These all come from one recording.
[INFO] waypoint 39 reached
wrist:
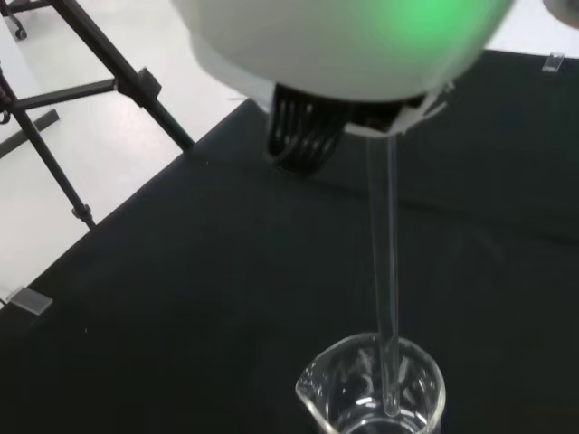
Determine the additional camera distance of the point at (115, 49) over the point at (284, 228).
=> The gap is 9 cm.
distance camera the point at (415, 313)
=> About 42 cm.
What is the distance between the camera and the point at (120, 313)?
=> I'd estimate 47 cm.
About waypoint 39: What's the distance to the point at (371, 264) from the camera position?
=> It's about 47 cm away.
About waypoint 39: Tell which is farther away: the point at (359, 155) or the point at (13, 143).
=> The point at (13, 143), by depth.
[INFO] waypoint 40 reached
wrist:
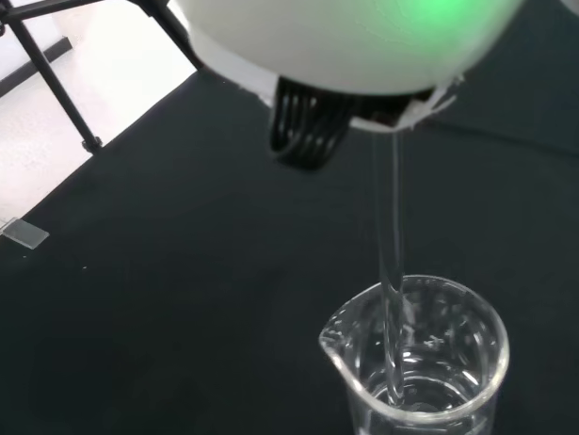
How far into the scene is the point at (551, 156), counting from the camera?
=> Around 42 cm.
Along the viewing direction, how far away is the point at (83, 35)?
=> The depth is 226 cm.
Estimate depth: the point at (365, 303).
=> Estimated at 25 cm.
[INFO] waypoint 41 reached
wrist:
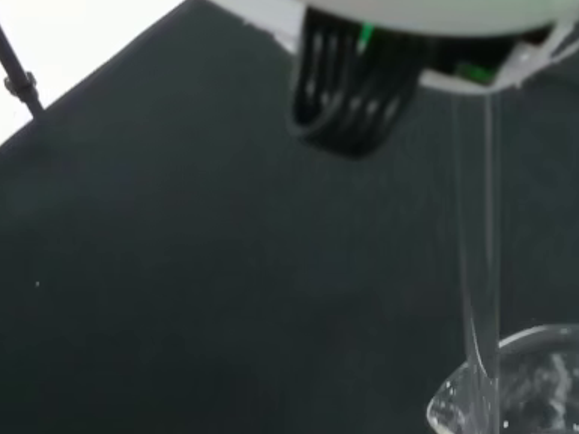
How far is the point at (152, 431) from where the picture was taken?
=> Estimated at 38 cm.
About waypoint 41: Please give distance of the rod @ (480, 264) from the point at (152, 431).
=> ~16 cm
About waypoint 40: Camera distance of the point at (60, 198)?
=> About 49 cm.
